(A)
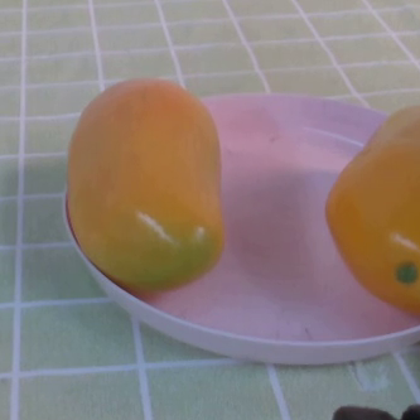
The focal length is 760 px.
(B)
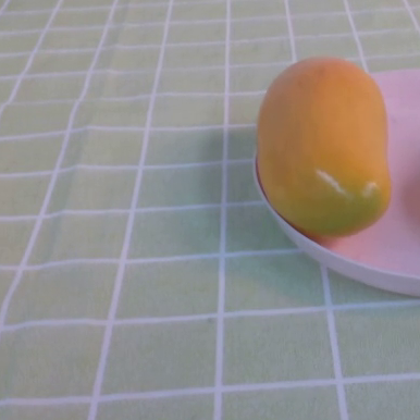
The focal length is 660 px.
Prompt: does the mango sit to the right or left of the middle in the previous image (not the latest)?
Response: left

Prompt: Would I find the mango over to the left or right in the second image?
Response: right

